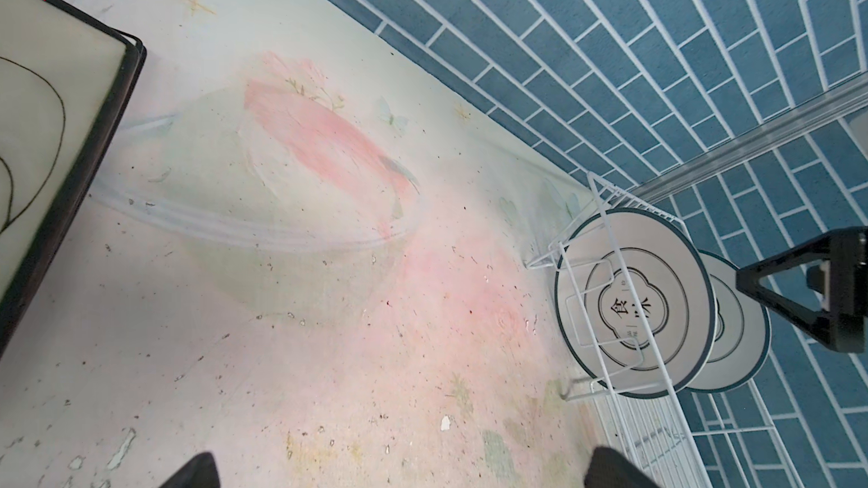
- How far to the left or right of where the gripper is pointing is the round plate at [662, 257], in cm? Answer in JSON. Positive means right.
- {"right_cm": 25.4}
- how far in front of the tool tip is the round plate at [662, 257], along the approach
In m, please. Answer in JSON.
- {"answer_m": 0.256}
